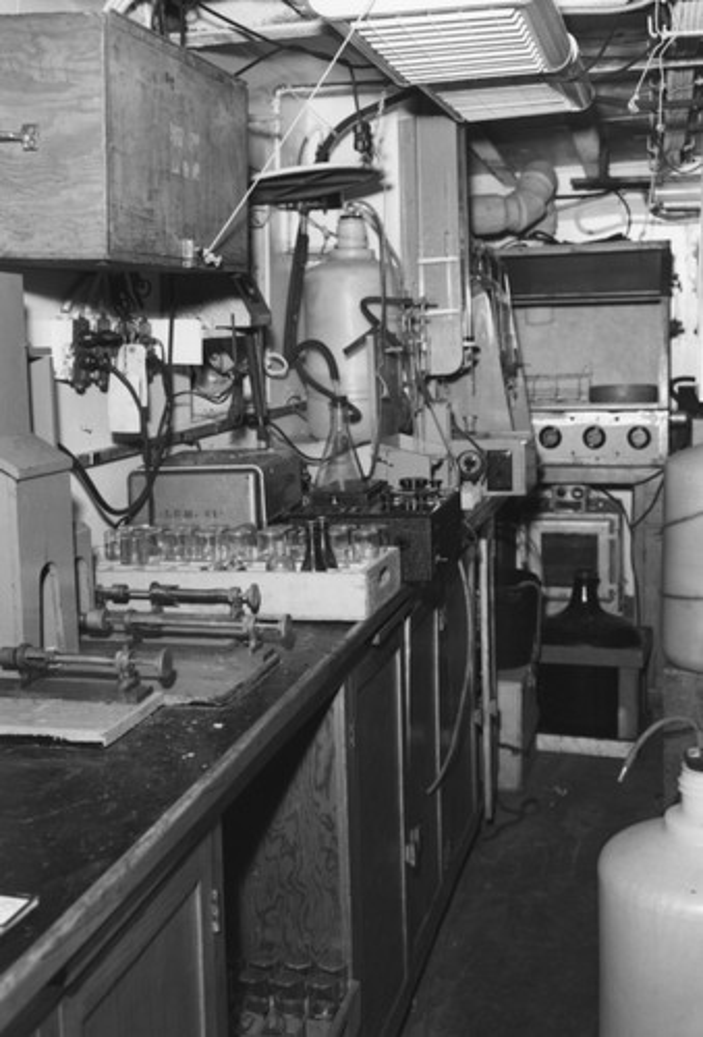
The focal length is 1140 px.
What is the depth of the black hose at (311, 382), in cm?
335.2
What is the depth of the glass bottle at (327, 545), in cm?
210.5
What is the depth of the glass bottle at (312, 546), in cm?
209.4
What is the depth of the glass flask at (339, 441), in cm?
304.7
